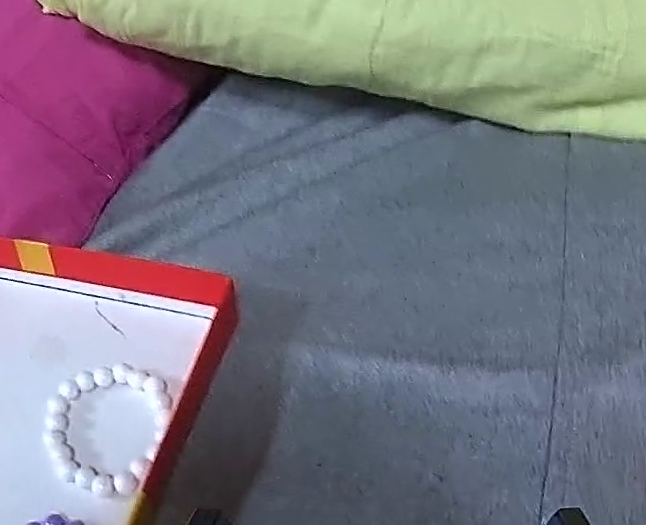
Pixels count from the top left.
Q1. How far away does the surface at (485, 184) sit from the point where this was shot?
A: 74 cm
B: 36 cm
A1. B

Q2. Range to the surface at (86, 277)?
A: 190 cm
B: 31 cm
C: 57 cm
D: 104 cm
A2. B

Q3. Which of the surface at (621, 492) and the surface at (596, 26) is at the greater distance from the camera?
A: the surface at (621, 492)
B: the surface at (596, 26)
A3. B

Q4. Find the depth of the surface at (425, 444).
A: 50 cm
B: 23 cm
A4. B

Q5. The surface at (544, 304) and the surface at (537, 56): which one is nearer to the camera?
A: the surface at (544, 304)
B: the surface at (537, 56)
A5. A

